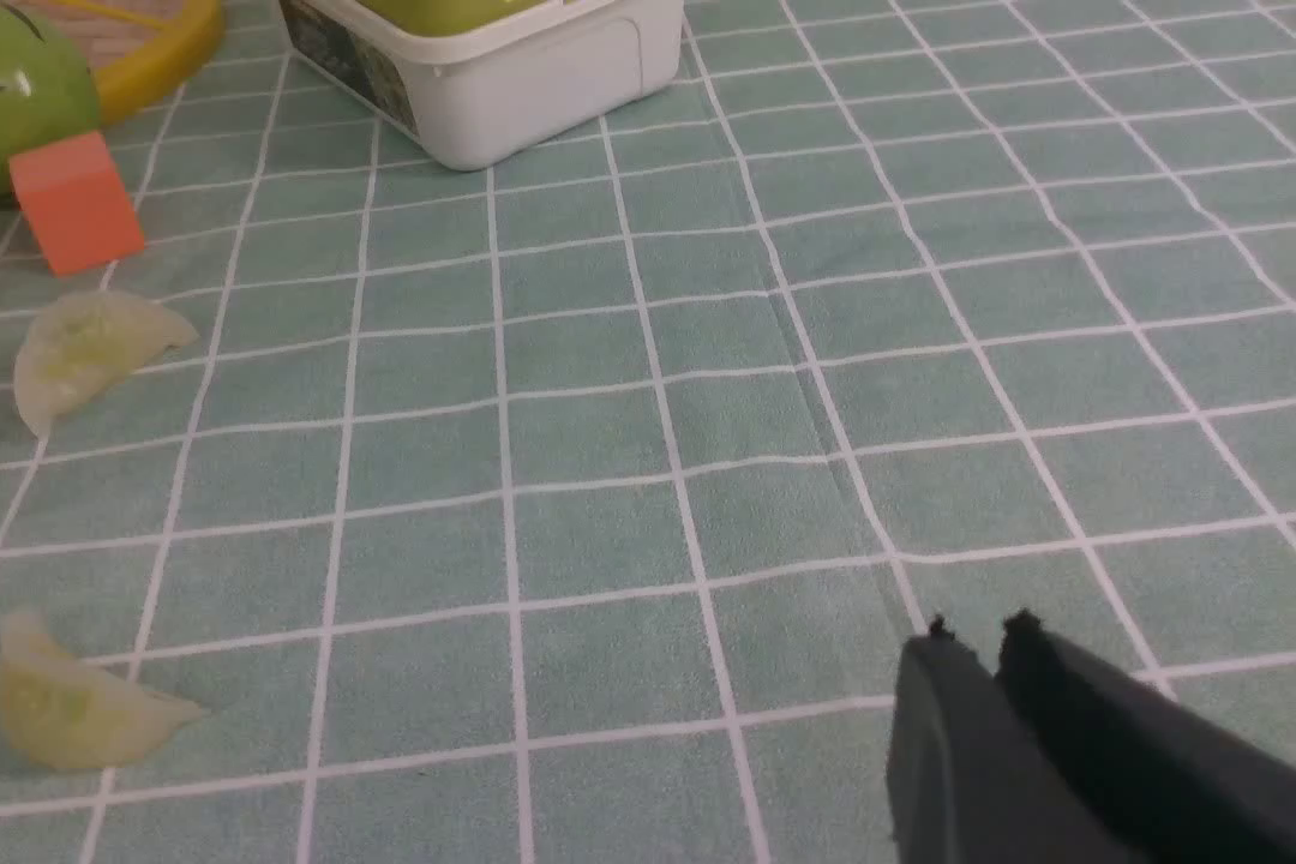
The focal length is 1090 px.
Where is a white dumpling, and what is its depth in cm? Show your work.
Location: (99, 334)
Edge pixels: (15, 390), (154, 302)
Apparent span = √((154 − 15)² + (390 − 302)²) = 165 px
Real span ≈ 5.3 cm
Depth = focal length × real span / apparent span = 1090 × 5.3 / 165 = 35.0 cm
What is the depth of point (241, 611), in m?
0.286
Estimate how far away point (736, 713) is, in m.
0.250
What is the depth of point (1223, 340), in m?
0.322
